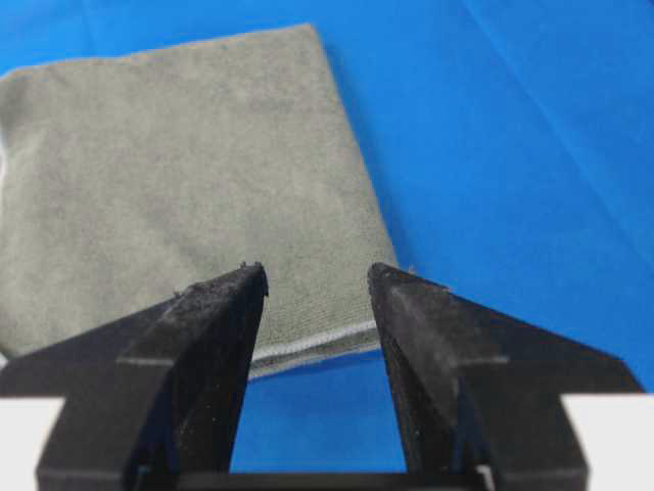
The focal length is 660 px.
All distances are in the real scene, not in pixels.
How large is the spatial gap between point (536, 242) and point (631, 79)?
0.152 meters

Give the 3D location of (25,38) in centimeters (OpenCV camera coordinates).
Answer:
(-21.1, -15.4, 47.1)

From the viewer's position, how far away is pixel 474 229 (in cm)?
36.8

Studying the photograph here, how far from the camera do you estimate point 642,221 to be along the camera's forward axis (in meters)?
0.368

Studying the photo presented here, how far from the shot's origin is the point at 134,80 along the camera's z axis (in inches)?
16.57

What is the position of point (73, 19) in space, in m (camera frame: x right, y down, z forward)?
(-0.181, -0.170, 0.481)

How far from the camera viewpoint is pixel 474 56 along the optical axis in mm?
445

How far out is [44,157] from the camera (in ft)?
1.294

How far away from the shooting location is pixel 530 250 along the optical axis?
360mm

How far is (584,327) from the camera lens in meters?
0.335

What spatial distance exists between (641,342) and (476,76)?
0.200m

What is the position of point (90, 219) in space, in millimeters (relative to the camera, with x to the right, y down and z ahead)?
(-130, -20, 370)

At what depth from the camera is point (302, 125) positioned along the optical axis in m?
0.394

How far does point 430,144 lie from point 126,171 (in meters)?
0.181

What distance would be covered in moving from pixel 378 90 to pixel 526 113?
94mm

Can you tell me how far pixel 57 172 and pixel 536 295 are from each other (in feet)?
0.913

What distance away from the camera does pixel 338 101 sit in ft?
1.323

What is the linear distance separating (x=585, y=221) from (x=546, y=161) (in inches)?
1.83
